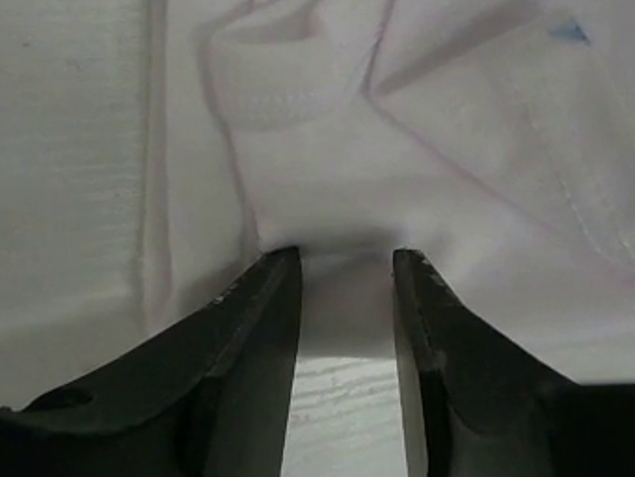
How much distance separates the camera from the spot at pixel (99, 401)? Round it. Relative to the camera, the spot at pixel (99, 401) sits at a depth of 0.08 m.
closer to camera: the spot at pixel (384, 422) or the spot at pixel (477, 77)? When the spot at pixel (384, 422) and the spot at pixel (477, 77) are compared by distance to the camera, the closer is the spot at pixel (477, 77).
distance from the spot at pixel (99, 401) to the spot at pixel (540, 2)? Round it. Measured point to point, the spot at pixel (99, 401) and the spot at pixel (540, 2) are 0.13 m apart.
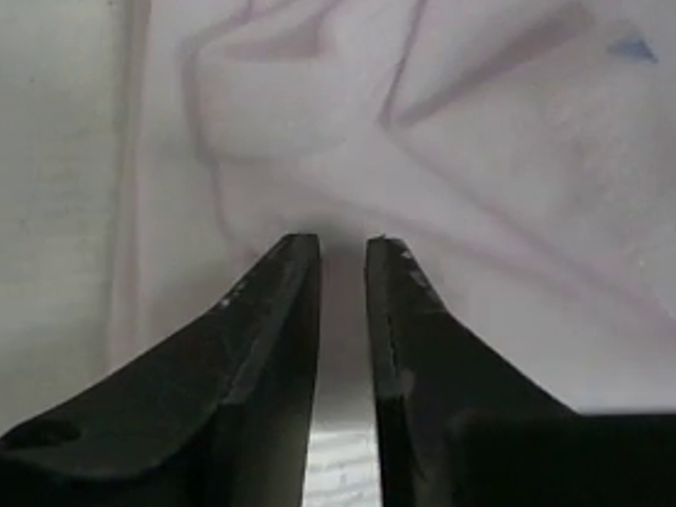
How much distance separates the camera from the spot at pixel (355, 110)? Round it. Relative to the camera, the spot at pixel (355, 110) sits at a depth of 0.16 m.
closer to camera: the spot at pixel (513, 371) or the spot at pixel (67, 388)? When the spot at pixel (513, 371) and the spot at pixel (67, 388) are compared by distance to the camera, the closer is the spot at pixel (513, 371).
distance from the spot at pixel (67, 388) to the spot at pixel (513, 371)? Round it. Measured point to point, the spot at pixel (67, 388) and the spot at pixel (513, 371) are 0.09 m apart.
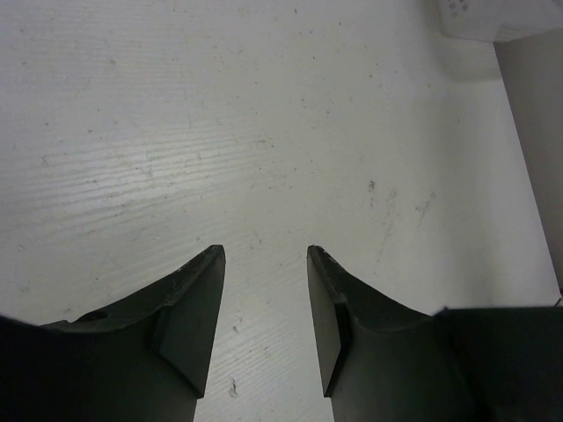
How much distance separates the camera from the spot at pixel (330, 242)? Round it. Relative to the camera, the spot at pixel (330, 242) sits at a depth of 0.27 m.
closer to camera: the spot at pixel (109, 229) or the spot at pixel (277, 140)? When the spot at pixel (109, 229) and the spot at pixel (277, 140) are compared by distance to the camera, the closer is the spot at pixel (109, 229).
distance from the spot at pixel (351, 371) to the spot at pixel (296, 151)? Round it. Measured point to point, the spot at pixel (351, 371) and the spot at pixel (296, 151) are 0.21 m apart.
